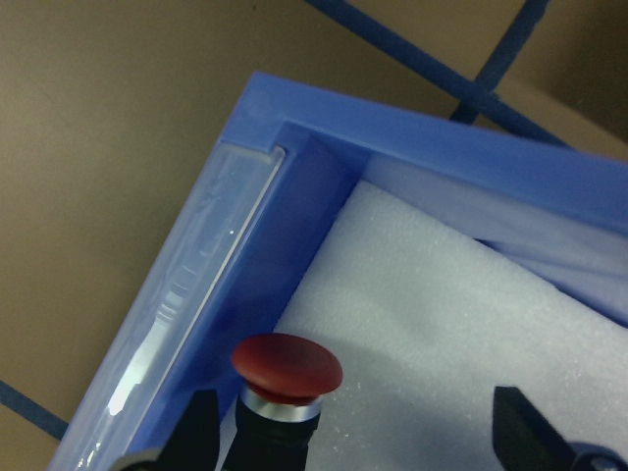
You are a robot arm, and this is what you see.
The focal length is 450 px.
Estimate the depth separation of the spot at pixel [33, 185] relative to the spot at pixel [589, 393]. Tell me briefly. Just about 0.033 metres.
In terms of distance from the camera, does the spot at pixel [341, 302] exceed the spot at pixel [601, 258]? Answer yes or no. Yes
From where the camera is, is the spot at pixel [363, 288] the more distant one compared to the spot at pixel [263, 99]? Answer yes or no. Yes
